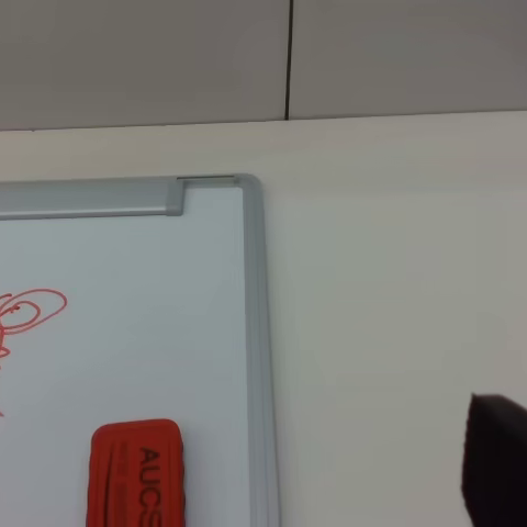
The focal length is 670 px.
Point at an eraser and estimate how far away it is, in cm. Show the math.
Position in the image: (137, 474)
Endpoints: (89, 472), (183, 472)
Span in pixels = 183 - 89 = 94 px
Real span ≈ 5.6 cm
Distance from the camera = focal length · real span / span in pixels = 670 · 5.6 / 94 = 39.9 cm
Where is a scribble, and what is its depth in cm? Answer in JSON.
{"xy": [19, 329], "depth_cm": 50.4}
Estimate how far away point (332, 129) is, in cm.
65.3
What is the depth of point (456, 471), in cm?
41.3
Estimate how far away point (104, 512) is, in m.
0.382
